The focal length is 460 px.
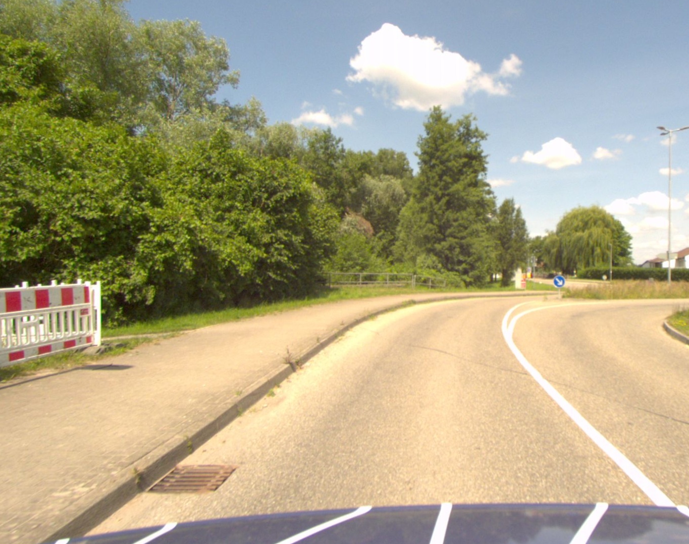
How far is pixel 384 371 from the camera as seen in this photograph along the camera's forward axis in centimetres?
767

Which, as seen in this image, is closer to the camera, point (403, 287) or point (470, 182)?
point (403, 287)

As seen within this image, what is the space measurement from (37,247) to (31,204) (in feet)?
2.94

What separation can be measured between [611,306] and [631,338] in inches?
389

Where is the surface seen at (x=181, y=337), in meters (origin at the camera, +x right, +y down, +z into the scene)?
(-3.32, 1.42, 11.03)

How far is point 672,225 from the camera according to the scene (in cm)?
2422

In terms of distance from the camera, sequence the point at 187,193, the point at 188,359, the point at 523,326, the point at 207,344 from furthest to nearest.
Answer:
the point at 187,193 > the point at 523,326 > the point at 207,344 > the point at 188,359

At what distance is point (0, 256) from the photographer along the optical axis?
1118 cm

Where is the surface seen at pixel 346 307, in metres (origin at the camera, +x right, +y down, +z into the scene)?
(0.26, 1.35, 18.17)

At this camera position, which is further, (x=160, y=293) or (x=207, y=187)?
(x=207, y=187)

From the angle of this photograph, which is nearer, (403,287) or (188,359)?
(188,359)

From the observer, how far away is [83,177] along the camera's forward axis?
12.7 meters

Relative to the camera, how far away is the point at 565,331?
36.4 feet

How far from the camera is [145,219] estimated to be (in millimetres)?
12951

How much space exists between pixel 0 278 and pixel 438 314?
1179 centimetres

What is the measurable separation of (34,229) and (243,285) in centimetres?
547

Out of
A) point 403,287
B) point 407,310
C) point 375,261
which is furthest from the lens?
point 375,261

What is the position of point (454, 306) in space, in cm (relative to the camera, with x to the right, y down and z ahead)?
(483, 148, 1923)

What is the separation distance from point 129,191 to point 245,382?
873 centimetres

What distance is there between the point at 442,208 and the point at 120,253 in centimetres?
2822

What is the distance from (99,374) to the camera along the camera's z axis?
7.35m

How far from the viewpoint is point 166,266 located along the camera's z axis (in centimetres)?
1322

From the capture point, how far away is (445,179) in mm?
36321
